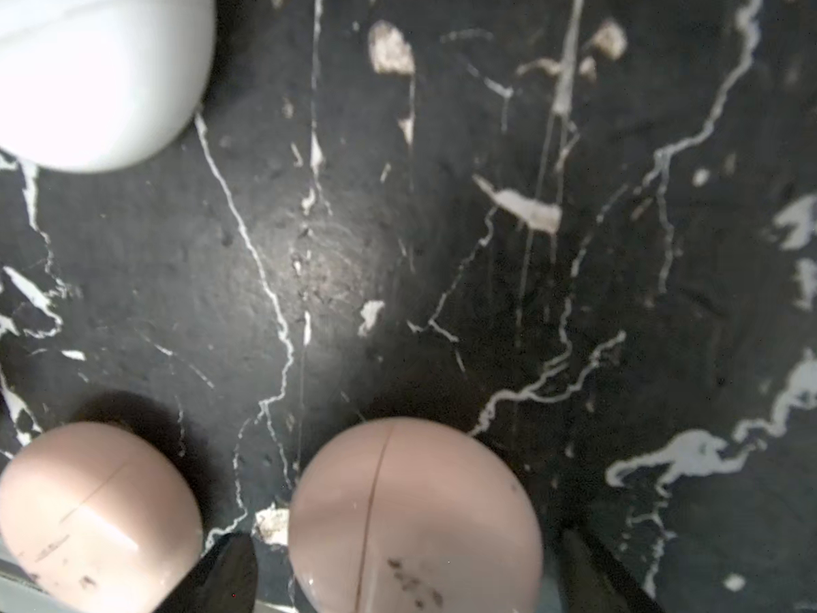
Wrist camera up/down from the tool axis toward the round pink case at [415, 542] = up
